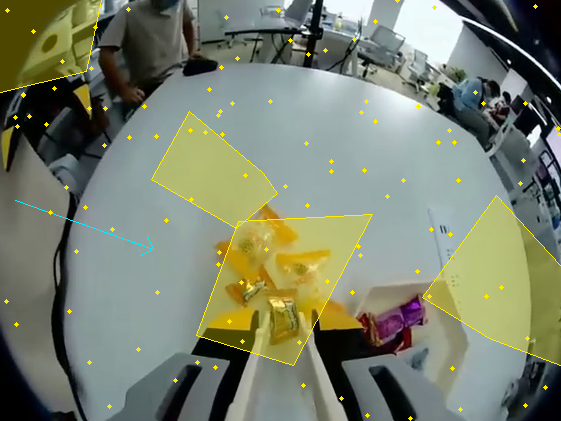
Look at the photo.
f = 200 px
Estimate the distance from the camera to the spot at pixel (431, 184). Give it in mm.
277 mm

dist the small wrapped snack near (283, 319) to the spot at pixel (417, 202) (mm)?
264 mm

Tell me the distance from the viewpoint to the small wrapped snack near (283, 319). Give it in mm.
114 mm

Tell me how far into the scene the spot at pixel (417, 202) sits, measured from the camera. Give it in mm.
252 mm

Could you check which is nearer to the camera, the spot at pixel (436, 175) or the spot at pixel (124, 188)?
the spot at pixel (124, 188)

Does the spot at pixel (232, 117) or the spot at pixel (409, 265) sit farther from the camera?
the spot at pixel (232, 117)

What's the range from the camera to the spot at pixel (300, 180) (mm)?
246 mm

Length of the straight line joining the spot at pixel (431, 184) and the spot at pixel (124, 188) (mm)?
499 mm

